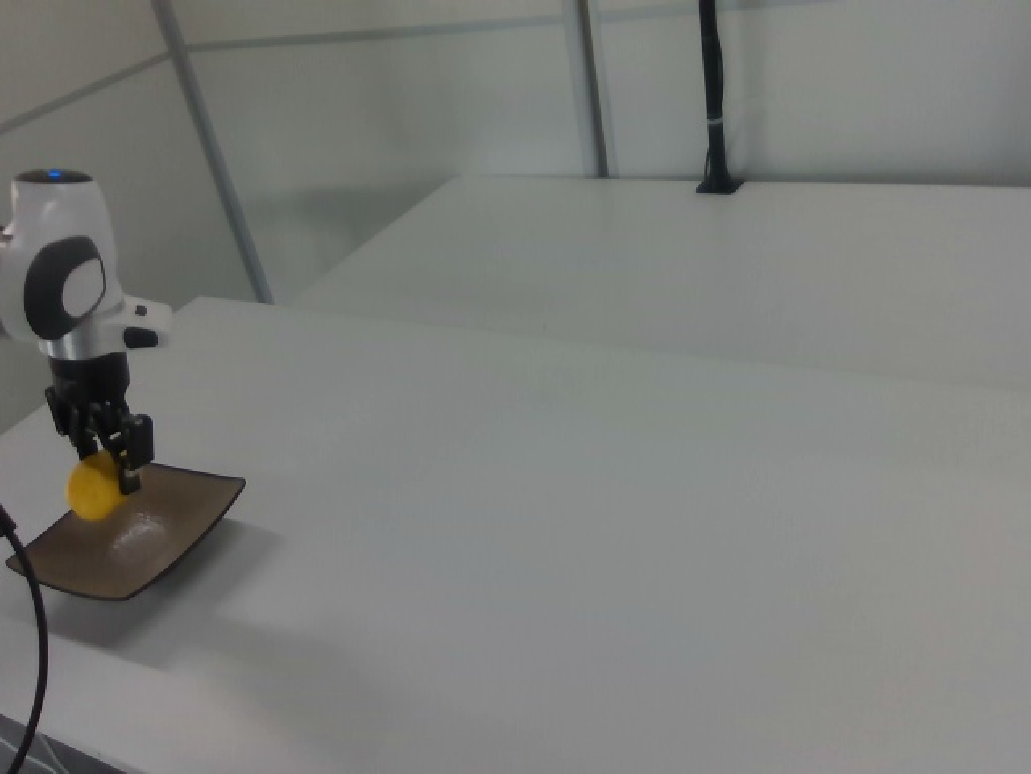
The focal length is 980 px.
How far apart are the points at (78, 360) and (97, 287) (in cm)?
12.5
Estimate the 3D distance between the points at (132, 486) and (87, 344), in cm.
18.3
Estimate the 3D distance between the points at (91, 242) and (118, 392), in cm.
17.8
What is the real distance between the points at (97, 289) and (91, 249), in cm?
3.8
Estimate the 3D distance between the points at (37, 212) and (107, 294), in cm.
11.4
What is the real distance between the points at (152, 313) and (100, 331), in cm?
5.8
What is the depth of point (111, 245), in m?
0.969
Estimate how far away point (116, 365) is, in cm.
101.9
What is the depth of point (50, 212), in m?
0.892
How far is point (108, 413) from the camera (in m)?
1.033
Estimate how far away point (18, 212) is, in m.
0.886
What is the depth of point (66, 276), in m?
0.869
